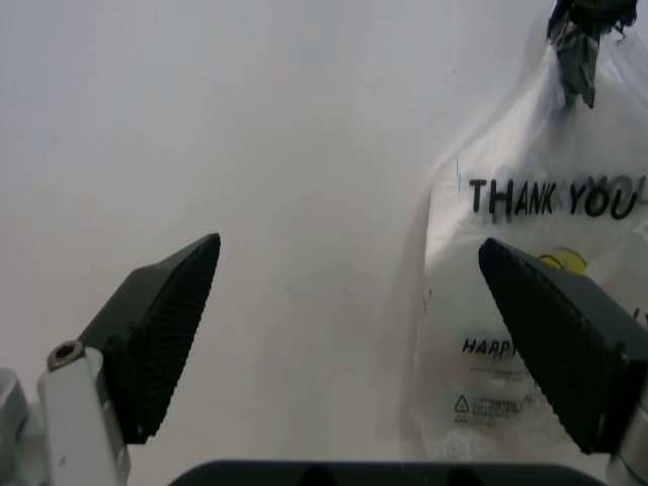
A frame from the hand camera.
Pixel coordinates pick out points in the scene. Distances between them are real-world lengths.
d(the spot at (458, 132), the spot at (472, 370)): 22.1 cm.
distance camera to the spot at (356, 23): 37.8 cm.
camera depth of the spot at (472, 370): 40.3 cm.
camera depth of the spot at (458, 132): 40.8 cm.
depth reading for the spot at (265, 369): 45.8 cm.
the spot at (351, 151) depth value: 40.6 cm.
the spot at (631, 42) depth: 39.5 cm.
